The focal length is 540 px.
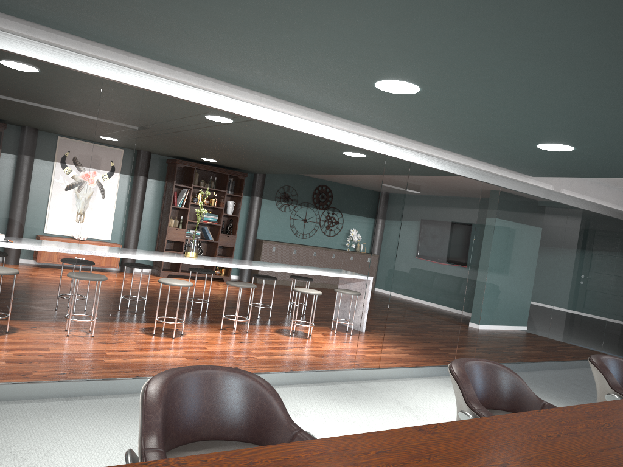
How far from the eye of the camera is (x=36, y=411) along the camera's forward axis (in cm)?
290

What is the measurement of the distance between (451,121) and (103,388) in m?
2.78

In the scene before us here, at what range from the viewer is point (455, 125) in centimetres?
367

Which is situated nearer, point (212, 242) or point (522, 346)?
point (522, 346)

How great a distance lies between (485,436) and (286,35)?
1.81 metres

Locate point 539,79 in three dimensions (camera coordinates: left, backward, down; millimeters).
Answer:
(-1055, -2491, -709)

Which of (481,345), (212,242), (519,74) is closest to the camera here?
(519,74)

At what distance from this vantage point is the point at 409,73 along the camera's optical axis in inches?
106

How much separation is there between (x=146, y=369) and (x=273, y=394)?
2684 millimetres

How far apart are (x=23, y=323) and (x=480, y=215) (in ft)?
13.0

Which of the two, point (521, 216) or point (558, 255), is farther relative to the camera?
point (558, 255)

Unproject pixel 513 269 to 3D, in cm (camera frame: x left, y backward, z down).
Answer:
(-209, -558, 37)

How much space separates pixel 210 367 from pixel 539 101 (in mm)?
2242

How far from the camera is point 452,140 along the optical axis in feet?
13.7

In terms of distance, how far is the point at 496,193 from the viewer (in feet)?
17.4

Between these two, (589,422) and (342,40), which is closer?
(589,422)

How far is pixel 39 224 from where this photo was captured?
3.01m

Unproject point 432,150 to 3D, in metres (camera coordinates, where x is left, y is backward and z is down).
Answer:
(-1.03, -4.60, -0.71)

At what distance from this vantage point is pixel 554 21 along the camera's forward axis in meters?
1.87

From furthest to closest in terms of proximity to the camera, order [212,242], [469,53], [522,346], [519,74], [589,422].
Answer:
[212,242] → [522,346] → [519,74] → [469,53] → [589,422]

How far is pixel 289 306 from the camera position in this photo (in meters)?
7.91

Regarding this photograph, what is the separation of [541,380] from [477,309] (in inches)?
42.0

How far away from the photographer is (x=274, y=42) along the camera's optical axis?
2528 mm
